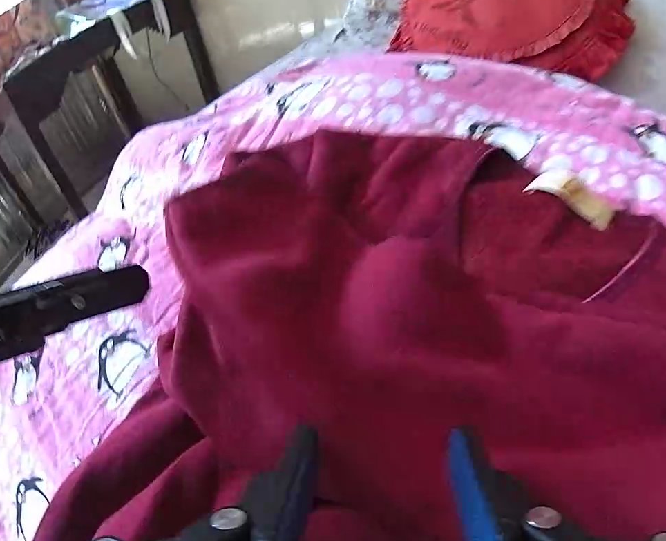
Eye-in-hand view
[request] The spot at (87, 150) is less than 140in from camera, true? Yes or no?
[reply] Yes
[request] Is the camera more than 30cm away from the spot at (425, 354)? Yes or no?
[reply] No
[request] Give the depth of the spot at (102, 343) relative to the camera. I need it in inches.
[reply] ~11.7in
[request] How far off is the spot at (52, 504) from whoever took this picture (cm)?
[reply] ~18.8cm
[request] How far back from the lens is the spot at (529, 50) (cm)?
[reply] ~49.2cm
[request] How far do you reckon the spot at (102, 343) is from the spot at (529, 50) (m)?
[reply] ~0.606m
